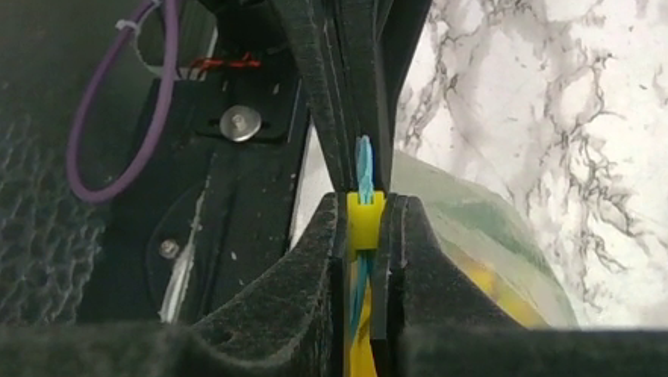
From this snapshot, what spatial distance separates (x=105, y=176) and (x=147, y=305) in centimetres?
10.3

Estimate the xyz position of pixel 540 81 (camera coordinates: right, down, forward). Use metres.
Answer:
(0.154, -0.080, 0.473)

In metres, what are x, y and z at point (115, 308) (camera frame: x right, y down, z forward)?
(-0.136, 0.074, 0.439)

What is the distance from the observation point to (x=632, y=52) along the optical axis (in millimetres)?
473

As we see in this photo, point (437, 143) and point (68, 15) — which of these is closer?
point (437, 143)

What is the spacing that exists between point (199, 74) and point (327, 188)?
0.139m

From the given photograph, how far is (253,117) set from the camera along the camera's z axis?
1.574ft

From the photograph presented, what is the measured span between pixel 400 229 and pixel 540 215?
33.4cm

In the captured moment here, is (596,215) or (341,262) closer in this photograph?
(341,262)

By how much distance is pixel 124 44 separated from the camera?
0.530 metres

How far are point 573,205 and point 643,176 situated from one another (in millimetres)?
55

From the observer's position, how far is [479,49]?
1.612 ft

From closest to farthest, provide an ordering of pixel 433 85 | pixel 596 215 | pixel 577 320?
1. pixel 577 320
2. pixel 596 215
3. pixel 433 85

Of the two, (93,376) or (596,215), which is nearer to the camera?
(93,376)

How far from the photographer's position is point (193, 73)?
0.507m

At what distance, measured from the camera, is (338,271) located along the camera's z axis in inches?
3.99

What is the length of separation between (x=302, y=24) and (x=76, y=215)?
1.228 ft

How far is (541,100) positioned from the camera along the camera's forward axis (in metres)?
0.465

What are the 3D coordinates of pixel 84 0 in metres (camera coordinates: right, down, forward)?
(-0.208, -0.158, 0.560)

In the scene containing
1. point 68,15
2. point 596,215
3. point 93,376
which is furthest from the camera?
point 68,15

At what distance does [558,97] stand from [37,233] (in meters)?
0.376

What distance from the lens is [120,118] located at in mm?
500

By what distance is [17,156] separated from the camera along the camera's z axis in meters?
0.499
